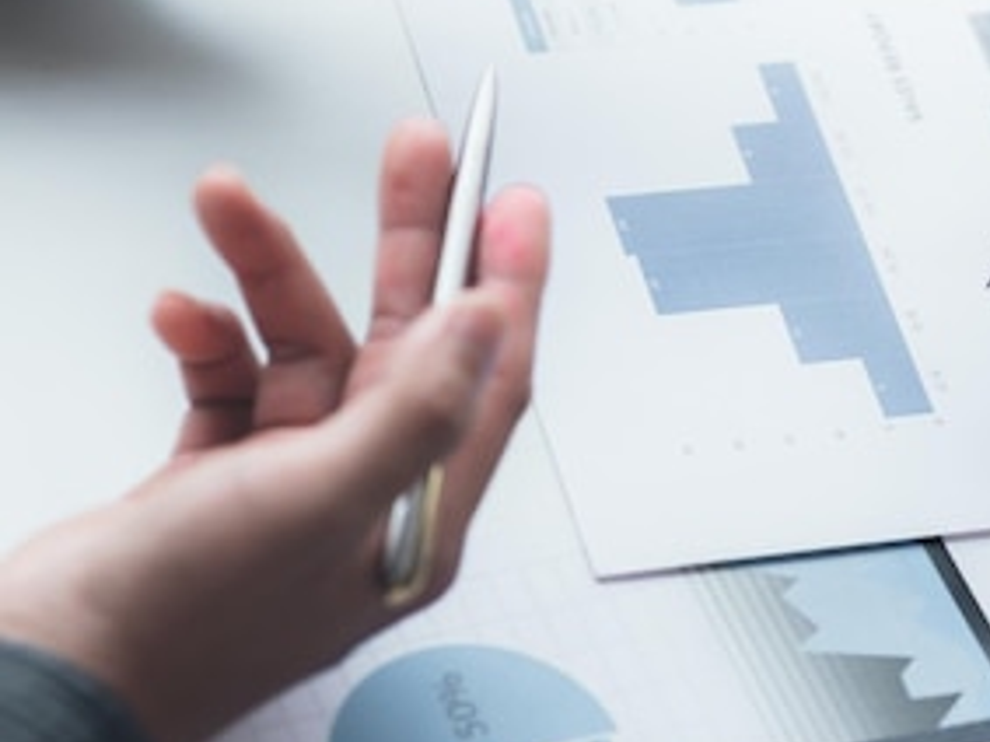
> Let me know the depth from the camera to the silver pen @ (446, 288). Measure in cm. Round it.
88 cm
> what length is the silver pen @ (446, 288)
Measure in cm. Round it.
11 cm
